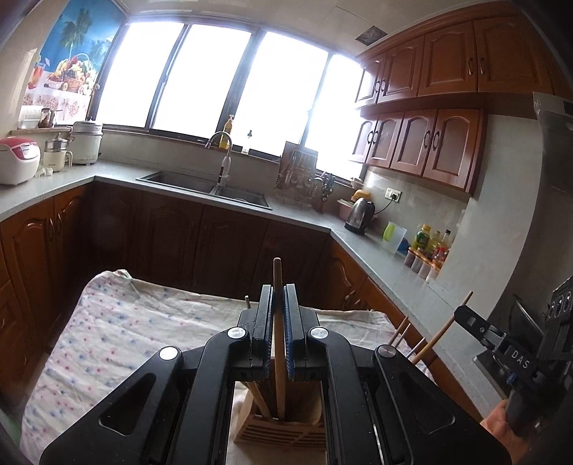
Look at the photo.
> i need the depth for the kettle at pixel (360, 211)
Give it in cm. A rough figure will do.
Approximately 133 centimeters
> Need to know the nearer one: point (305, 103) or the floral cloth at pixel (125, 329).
The floral cloth at pixel (125, 329)
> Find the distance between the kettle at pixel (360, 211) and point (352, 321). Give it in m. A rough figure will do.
Approximately 0.94 meters
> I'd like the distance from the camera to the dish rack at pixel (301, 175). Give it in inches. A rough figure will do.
Approximately 59 inches
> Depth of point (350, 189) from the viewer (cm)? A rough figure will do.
Approximately 179 centimeters
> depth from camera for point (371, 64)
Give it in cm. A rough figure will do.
Approximately 128 centimeters
